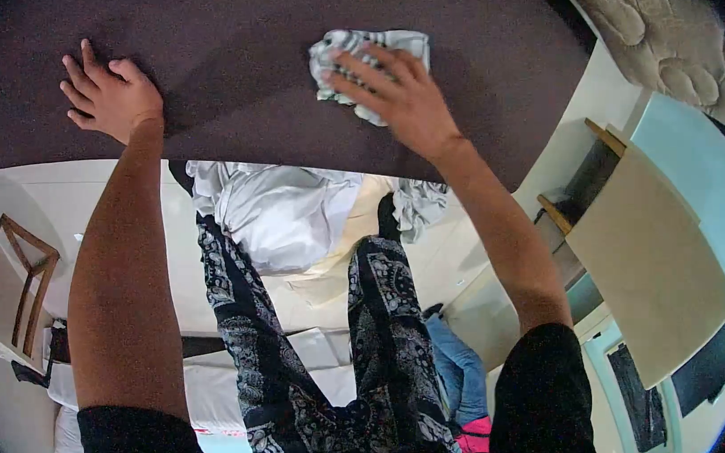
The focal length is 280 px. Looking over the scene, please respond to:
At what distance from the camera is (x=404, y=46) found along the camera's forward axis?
0.267 metres

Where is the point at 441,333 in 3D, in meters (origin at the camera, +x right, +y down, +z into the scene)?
(0.491, 0.656, 1.545)

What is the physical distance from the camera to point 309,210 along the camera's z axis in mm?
583

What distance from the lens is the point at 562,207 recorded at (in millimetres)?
1072

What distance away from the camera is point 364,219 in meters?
0.780

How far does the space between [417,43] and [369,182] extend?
0.439 meters

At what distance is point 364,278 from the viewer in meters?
0.809

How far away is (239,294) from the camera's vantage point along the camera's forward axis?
0.548 metres

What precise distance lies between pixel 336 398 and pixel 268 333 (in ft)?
3.568

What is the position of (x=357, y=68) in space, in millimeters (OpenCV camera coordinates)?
(-5, -177, 270)

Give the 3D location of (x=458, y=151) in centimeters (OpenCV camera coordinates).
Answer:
(11.4, -8.9, 30.3)

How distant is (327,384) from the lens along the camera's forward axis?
4.312 feet

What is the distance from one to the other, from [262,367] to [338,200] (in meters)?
0.405

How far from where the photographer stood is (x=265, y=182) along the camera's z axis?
0.546m

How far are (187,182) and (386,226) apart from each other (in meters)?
0.622

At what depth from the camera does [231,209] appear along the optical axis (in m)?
0.564
